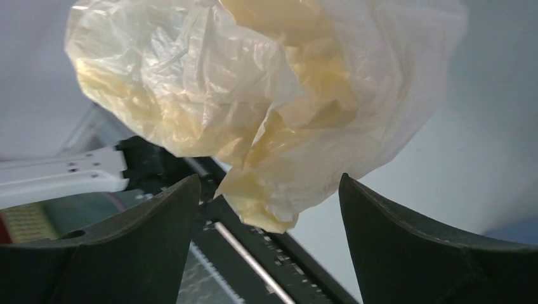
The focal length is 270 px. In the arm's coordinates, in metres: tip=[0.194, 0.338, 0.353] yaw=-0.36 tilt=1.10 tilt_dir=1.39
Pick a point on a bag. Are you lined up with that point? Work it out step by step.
Bag: at (266, 95)
Where the gripper would land if it went straight down: (269, 183)
Error right in the image ≈ 0.005 m
Error up in the image ≈ 0.044 m
Image right, in the arm's axes = (cos(yaw), sin(yaw)) = (cos(-0.36), sin(-0.36)) = (0.936, -0.352)
Image up, in the arm's axes = (-sin(yaw), cos(yaw)) = (0.352, 0.936)
Move = error right × image right + error up × image up = 0.005 × (0.936, -0.352) + 0.044 × (0.352, 0.936) = (0.020, 0.039) m
Goal = tip + move = (0.194, 0.338) + (0.020, 0.039) = (0.214, 0.377) m
Length of the move = √(0.020² + 0.039²) = 0.044 m
Lined up (within 0.02 m)? 0.044 ≥ 0.02, so no
